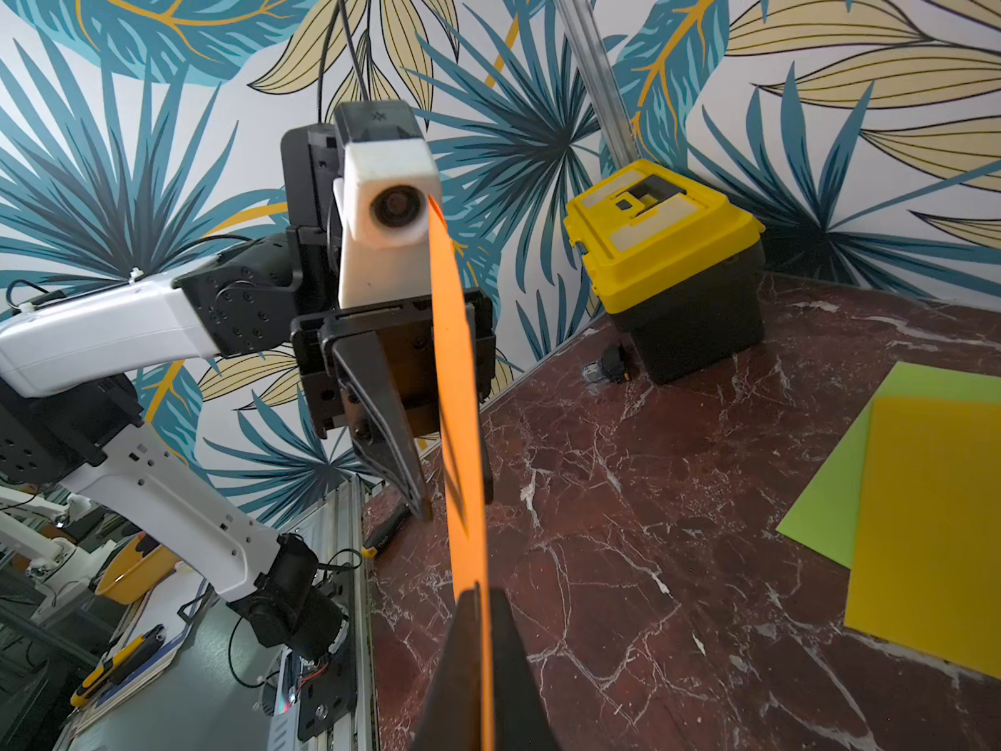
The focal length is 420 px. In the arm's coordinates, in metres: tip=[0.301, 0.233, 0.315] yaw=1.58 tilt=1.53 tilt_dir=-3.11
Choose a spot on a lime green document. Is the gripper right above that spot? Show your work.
Lime green document: at (821, 520)
Spot straight below the gripper: below the picture
Gap right in the picture: about 0.166 m
Gap up in the picture: about 0.191 m
Picture right, in the arm's axes = (cos(yaw), sin(yaw)) = (cos(1.58), sin(1.58)) = (-0.009, 1.000)
Picture up, in the arm's axes = (-sin(yaw), cos(yaw)) = (-1.000, -0.009)
Move = gap right * picture right + gap up * picture up = 0.166 * (-0.009, 1.000) + 0.191 * (-1.000, -0.009) = (-0.192, 0.164) m
Target = tip + move = (0.301, 0.233) + (-0.192, 0.164) = (0.109, 0.397) m
Length of the move = sqrt((-0.192)^2 + 0.164^2) = 0.253 m
Lined up (within 0.02 m)? 0.253 >= 0.02, so no
